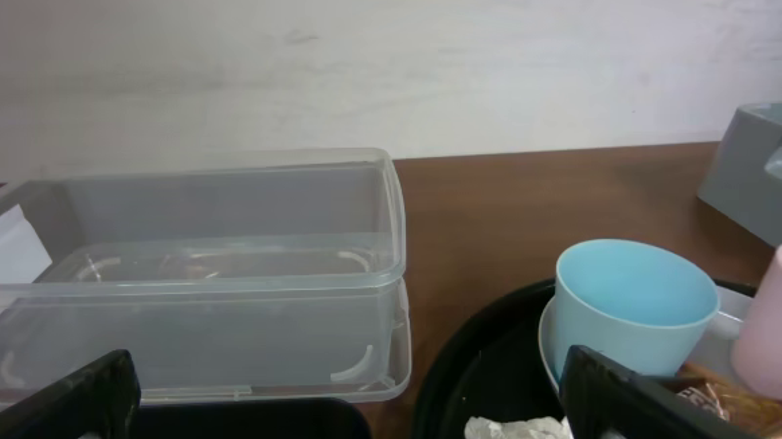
Input: Which way is the light-blue cup, left or right of the gripper jaws?
Output: right
Input: How far forward, along the gripper's axis, is the light-blue cup from the tips of the jaws, in cm? Digits only.
Output: 14.7
